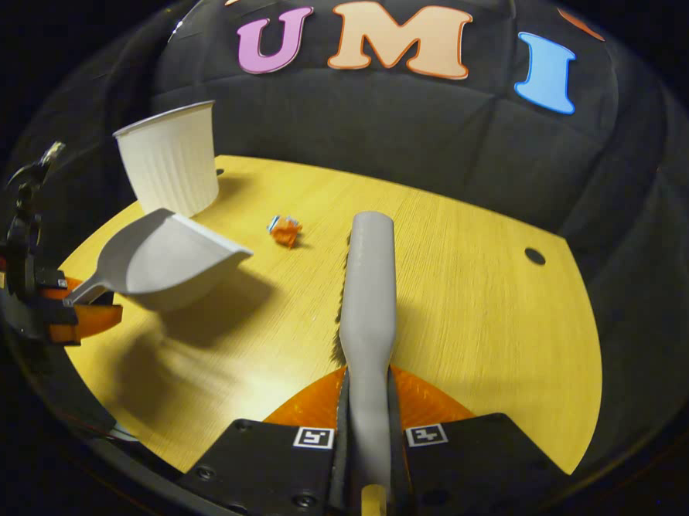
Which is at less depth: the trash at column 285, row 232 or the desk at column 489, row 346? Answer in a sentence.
The nearer one is the desk.
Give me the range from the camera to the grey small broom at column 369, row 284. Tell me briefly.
13.4 centimeters from the camera.
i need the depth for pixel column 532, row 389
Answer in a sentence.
It's roughly 20.9 centimeters from the lens.
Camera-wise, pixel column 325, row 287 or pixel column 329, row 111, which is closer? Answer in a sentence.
Pretty sure it's pixel column 325, row 287.
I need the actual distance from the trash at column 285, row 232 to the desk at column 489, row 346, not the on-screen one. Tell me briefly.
Around 35.8 centimeters, point to point.
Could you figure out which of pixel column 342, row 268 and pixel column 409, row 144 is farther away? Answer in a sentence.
Pixel column 409, row 144 is more distant.
